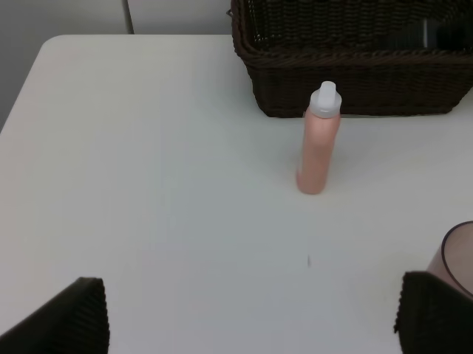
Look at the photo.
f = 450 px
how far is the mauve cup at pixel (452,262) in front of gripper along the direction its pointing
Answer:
0.172 metres.
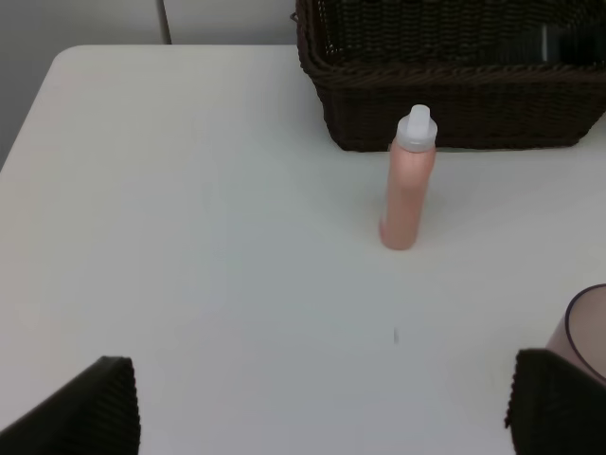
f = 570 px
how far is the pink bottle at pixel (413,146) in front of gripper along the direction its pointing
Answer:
0.281 metres.
